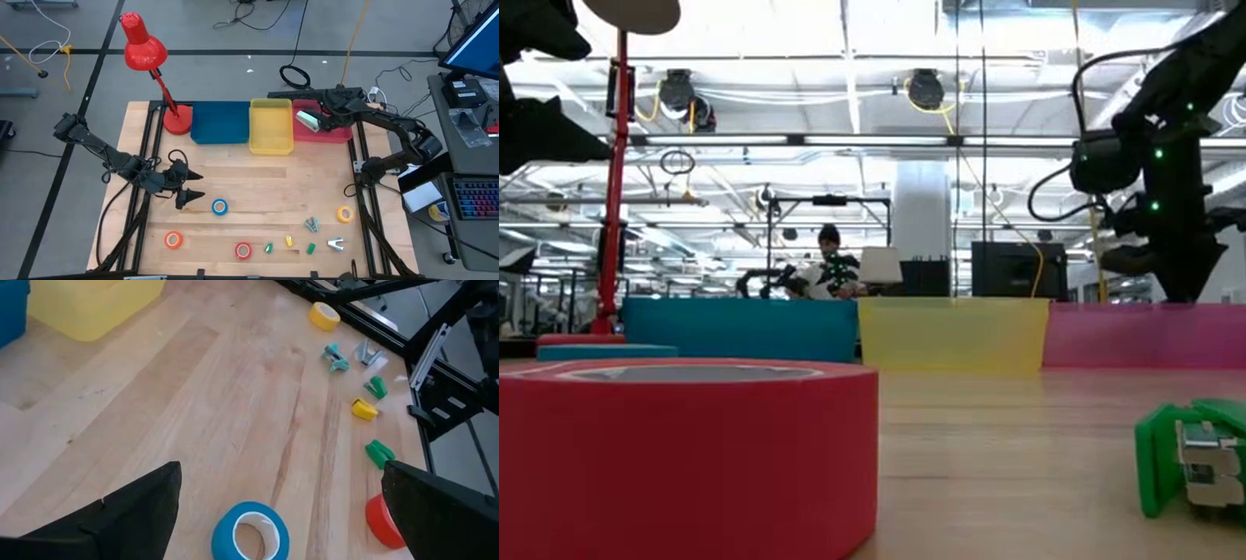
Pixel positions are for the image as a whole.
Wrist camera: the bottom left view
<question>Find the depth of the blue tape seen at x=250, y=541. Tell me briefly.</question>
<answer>Maybe 0.257 meters.</answer>
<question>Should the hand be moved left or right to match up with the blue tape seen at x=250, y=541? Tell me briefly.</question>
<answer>That's left.</answer>
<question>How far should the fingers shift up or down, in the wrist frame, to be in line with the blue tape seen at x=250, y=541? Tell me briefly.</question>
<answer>About 0.134 meters down.</answer>
